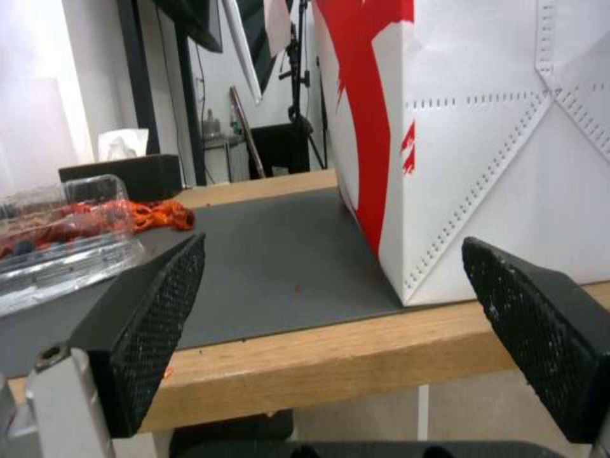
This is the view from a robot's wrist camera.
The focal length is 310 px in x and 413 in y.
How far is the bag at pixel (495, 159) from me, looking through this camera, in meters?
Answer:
about 0.195 m
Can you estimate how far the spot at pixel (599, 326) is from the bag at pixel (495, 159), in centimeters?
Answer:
about 14.2 cm
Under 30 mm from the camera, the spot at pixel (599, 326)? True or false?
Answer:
false
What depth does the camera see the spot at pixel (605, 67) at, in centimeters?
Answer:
about 19.0 cm
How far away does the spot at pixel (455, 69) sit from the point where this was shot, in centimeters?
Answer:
about 18.3 cm
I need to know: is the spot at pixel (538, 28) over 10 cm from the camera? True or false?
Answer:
true
